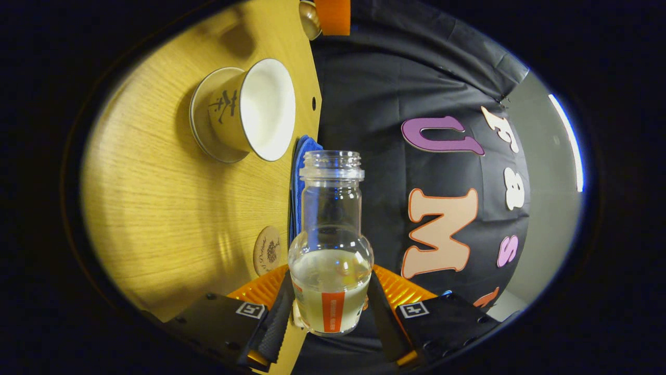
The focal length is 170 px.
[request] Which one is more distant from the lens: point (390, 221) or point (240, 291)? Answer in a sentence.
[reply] Point (390, 221) is farther.
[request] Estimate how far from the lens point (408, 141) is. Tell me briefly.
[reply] Looks like 57.0 centimeters.
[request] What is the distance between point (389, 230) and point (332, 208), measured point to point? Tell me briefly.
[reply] Just about 49.5 centimeters.
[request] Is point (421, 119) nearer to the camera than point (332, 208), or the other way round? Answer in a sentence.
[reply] It's point (332, 208).
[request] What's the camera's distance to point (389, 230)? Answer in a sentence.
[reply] The camera is 52.7 centimeters from point (389, 230).
